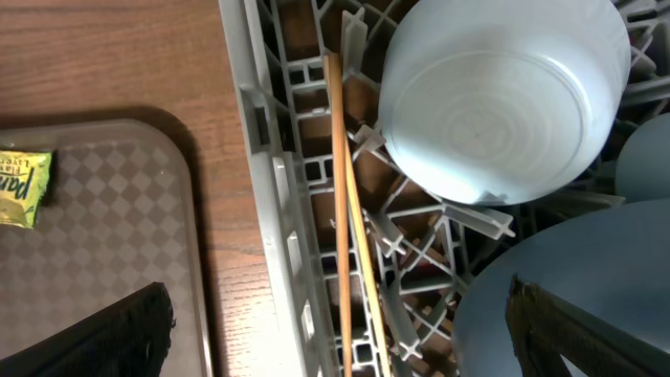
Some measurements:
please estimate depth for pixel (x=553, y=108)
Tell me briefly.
13.6 cm from the camera.
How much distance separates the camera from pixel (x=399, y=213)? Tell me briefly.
The camera is 23.5 cm from pixel (x=399, y=213).
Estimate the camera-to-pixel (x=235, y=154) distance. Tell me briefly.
Around 25.4 cm.
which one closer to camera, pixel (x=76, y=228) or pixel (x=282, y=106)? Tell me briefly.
Pixel (x=282, y=106) is the nearer one.
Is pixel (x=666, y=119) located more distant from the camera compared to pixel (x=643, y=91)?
No.
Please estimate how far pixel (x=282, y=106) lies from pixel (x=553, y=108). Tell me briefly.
Approximately 14.7 cm.
